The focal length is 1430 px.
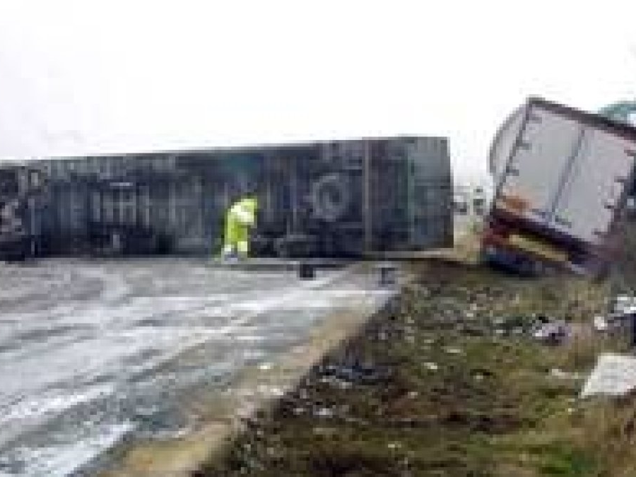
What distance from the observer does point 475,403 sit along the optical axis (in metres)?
9.82

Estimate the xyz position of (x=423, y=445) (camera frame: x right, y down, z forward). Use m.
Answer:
(0.61, 1.20, 8.25)

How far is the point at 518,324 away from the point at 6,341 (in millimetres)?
5232

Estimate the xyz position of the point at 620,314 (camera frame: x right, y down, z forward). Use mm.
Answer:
(2754, 694, 13007)

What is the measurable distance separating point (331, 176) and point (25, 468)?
2000 cm

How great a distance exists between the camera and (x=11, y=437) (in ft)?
27.9

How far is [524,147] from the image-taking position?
2115cm

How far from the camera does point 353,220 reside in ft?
89.9

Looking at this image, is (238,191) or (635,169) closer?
(635,169)

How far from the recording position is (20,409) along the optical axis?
31.4 ft

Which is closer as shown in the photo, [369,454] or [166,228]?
[369,454]

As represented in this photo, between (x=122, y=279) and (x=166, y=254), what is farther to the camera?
(x=166, y=254)

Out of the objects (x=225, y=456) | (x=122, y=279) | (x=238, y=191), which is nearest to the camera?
(x=225, y=456)

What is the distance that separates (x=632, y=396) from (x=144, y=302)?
10.6 meters

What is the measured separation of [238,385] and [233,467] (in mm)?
2574

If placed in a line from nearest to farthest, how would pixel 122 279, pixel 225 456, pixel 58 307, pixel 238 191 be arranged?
pixel 225 456 < pixel 58 307 < pixel 122 279 < pixel 238 191

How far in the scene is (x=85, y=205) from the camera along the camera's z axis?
30.5 metres

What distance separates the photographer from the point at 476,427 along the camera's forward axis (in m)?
8.90

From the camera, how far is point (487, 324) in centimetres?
1513

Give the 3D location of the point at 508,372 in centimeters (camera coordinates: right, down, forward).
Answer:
(152, 107, 1145)

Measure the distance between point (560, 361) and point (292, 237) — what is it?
54.0 ft

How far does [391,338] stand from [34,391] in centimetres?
401

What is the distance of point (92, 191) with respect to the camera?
3041 cm
